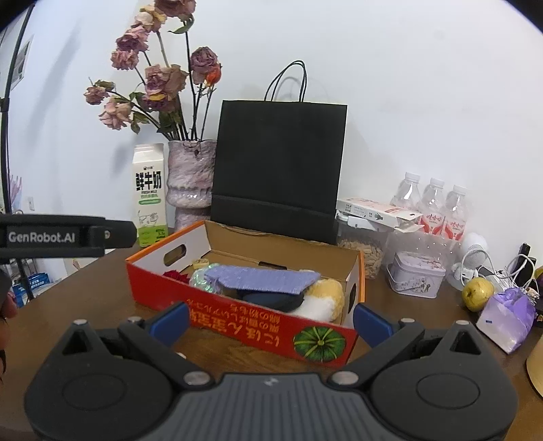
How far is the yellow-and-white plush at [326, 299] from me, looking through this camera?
It's roughly 31.6 centimeters from the lens.
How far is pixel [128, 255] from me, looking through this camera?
It's roughly 48.9 centimeters from the lens.
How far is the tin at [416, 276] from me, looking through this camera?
It's roughly 41.9 centimeters from the lens.
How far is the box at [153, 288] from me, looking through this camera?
It's roughly 31.4 centimeters from the lens.
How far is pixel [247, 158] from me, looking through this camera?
It's roughly 46.3 centimeters from the lens.
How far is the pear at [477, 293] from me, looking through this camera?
It's roughly 35.3 centimeters from the lens.
